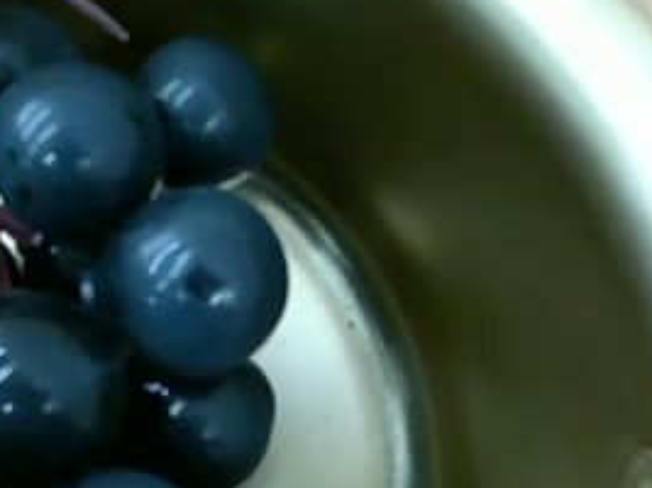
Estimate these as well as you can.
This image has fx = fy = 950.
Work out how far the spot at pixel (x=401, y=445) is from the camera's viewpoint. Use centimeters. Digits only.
15.4
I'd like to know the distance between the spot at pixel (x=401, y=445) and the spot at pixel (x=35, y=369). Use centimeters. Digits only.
7.7
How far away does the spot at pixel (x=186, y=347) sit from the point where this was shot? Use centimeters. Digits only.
10.1
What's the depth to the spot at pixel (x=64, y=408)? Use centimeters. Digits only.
9.4
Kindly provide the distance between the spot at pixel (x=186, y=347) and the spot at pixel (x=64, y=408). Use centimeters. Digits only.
1.5
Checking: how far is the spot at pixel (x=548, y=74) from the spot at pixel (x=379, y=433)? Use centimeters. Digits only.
7.5
